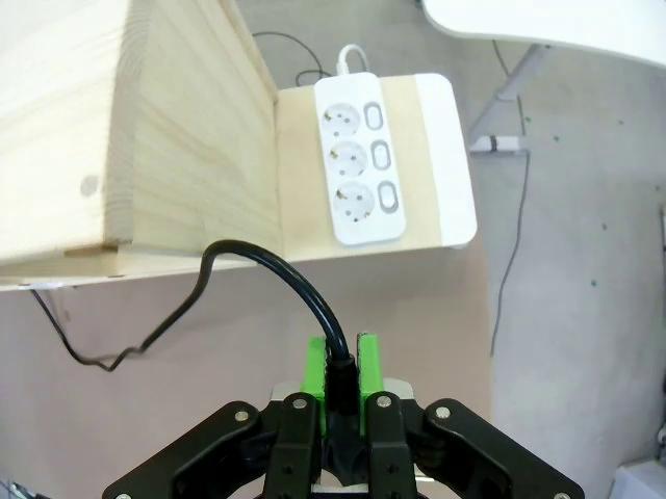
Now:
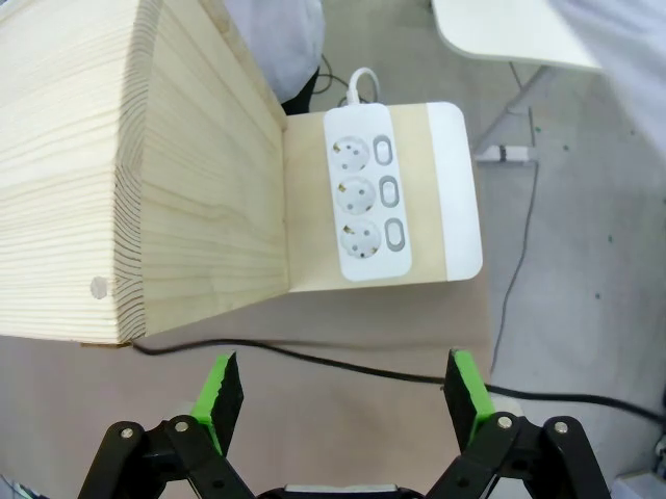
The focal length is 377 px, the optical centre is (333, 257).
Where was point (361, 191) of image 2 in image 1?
[353, 157]
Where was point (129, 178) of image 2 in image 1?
[128, 88]
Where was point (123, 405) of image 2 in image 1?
[115, 391]
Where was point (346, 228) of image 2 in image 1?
[338, 193]
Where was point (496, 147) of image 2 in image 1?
[487, 137]
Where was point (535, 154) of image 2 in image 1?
[526, 144]
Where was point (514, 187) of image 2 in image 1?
[506, 177]
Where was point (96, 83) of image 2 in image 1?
[102, 11]
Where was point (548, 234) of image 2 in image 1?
[542, 223]
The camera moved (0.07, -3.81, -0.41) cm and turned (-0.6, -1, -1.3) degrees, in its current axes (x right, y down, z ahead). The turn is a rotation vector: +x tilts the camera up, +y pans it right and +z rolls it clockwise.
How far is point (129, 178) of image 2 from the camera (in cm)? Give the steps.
Match in image 1: (128, 88)
Lens distortion: too large to triangulate
Estimated depth ≈ 12.2 cm
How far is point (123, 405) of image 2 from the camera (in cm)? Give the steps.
Match in image 1: (115, 391)
Lens distortion: too large to triangulate
Estimated depth ≈ 46.8 cm
